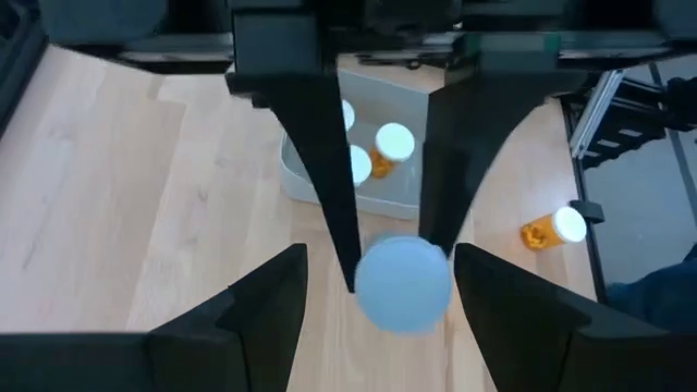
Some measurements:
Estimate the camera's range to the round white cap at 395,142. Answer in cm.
That's 39.0 cm.

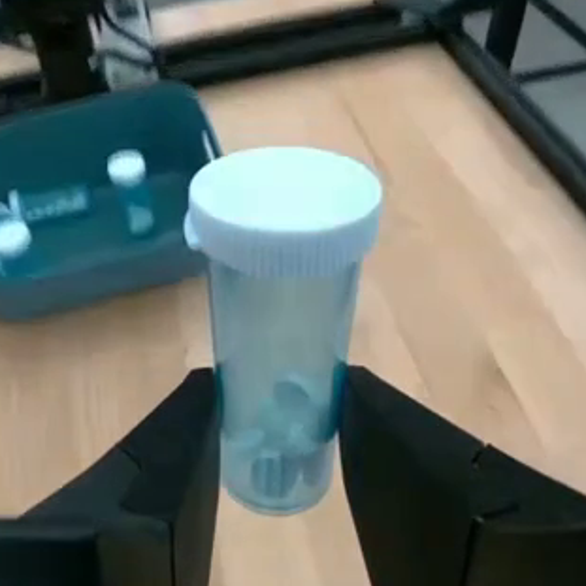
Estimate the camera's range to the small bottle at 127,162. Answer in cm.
That's 43.7 cm.

